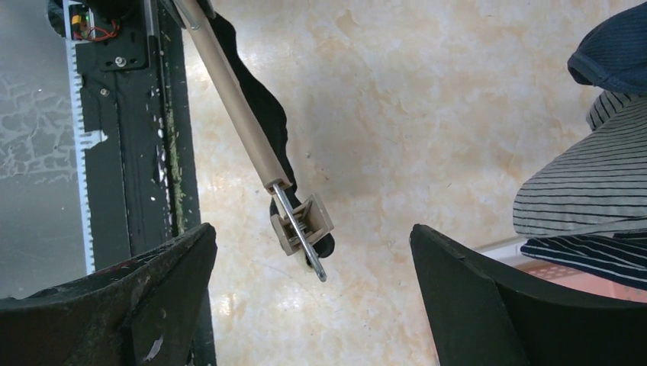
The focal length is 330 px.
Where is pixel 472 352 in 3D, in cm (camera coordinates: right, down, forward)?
(4.1, 4.7, 9.1)

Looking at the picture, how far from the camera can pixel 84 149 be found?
47.2 cm

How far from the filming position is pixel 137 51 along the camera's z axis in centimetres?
47.3

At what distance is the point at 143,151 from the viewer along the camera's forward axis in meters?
0.48

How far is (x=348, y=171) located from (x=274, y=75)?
178 millimetres

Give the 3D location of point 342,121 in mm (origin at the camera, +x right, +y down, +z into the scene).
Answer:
(27, -92, 477)

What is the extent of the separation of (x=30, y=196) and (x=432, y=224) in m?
0.58

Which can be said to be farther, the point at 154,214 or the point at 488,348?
the point at 154,214

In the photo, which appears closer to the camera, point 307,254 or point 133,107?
point 307,254

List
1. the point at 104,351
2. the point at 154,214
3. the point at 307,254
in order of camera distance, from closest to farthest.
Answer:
the point at 104,351 < the point at 307,254 < the point at 154,214

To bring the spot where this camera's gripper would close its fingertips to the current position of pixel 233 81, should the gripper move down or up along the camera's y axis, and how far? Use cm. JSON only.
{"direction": "up", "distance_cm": 7.3}

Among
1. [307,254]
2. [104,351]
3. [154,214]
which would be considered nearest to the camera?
[104,351]

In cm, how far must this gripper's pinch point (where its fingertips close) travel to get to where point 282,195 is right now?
2.5

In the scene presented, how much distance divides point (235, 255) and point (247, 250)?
1.9 centimetres

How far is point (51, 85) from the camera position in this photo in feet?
1.56

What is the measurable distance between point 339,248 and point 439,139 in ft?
0.70

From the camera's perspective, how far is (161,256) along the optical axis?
0.10 meters

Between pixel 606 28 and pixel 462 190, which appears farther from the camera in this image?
pixel 462 190

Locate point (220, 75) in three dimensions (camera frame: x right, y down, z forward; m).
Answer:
(-0.052, -0.055, 0.167)

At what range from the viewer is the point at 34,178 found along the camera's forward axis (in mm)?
470

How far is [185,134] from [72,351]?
0.46m

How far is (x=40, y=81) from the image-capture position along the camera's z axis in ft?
1.56

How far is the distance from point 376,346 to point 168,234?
1.105ft

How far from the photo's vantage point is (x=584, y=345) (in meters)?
0.06

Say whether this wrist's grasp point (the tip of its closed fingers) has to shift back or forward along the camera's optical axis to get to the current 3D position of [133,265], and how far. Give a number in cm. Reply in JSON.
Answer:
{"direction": "back", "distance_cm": 5.5}

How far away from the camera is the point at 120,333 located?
77 millimetres

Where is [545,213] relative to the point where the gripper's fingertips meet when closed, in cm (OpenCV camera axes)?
(16.4, 0.0, 8.7)
